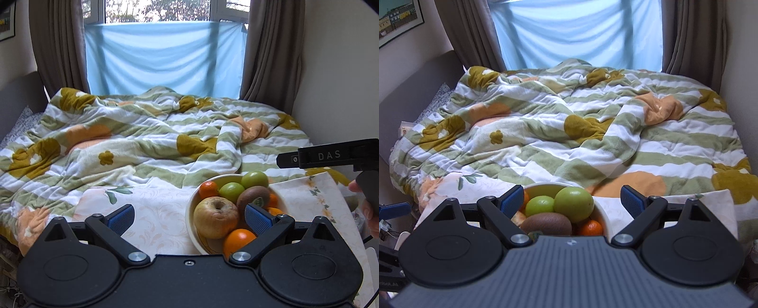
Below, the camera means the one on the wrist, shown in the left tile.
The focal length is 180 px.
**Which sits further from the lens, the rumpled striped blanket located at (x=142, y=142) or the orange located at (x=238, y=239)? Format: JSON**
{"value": "rumpled striped blanket"}

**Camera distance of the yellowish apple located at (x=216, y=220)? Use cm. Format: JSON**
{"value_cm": 23.8}

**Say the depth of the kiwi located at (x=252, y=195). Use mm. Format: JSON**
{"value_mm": 251}

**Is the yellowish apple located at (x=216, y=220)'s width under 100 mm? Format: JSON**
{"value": true}

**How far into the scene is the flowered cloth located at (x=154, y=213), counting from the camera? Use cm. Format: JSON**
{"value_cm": 31.6}

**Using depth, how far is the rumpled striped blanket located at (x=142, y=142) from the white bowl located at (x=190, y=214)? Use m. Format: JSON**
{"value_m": 0.495}

